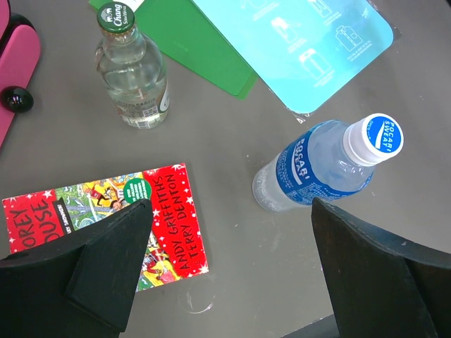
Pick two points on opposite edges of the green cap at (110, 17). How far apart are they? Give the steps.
True span ≈ 2.6 cm
Edge pixels: (97, 17), (134, 17)
Apparent span = 134 − 97 = 37 px
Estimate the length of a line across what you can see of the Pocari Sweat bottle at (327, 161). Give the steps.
True span ≈ 6.1 cm
Edge pixels: (318, 124), (337, 199)
Apparent span = √((337 − 318)² + (199 − 124)²) = 77 px
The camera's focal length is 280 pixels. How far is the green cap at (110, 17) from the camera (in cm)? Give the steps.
Depth = focal length × true span / apparent span = 280 × 2.6 / 37 = 19.7 cm
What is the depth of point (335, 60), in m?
0.42
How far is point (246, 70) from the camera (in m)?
0.40
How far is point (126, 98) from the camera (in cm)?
26.4
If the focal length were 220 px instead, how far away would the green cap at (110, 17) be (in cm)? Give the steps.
Depth = focal length × true span / apparent span = 220 × 2.6 / 37 = 15.5 cm
